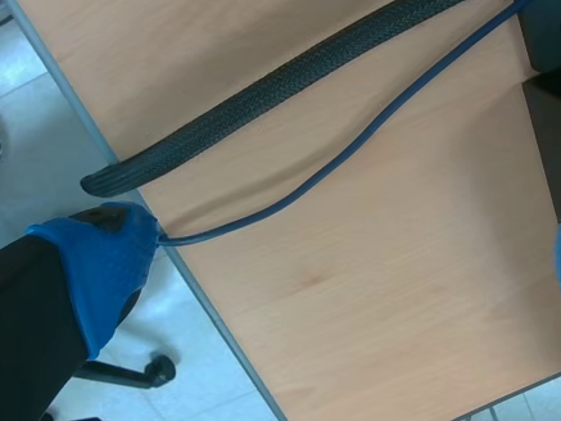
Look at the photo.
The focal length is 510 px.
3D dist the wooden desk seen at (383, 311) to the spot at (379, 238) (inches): 2
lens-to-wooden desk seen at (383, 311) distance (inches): 13
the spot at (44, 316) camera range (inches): 3
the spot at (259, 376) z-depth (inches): 14
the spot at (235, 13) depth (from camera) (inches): 10
